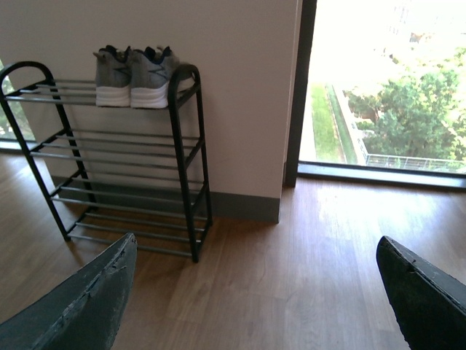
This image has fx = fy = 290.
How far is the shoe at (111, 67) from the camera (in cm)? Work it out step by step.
Actual size ≈ 13.8 cm
Edges: (111, 105), (112, 46)
Apparent size = √((112 − 111)² + (105 − 46)²) = 59 px
Distance = focal length × actual size / apparent size = 290 × 13.8 / 59 = 67.8 cm
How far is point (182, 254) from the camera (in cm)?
95.3
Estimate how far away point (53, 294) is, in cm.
6.9
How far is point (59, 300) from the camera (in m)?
0.07
